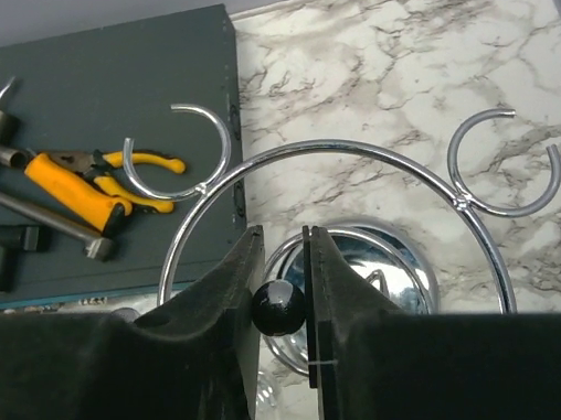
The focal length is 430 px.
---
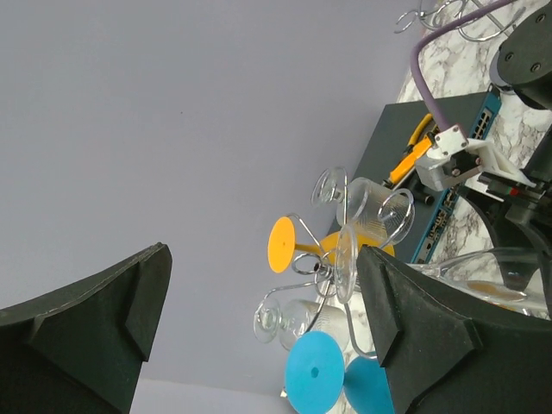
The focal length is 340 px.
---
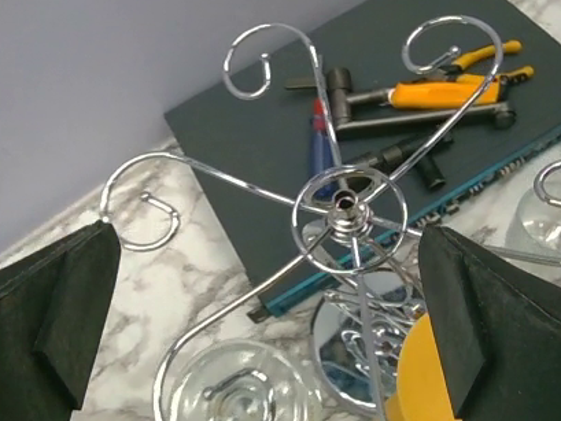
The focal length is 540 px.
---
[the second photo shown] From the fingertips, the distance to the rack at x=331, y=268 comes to 0.237 m.
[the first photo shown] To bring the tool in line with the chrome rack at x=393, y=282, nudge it right.
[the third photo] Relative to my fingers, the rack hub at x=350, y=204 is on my right.
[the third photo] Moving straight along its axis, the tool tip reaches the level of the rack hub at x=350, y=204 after 0.068 m.
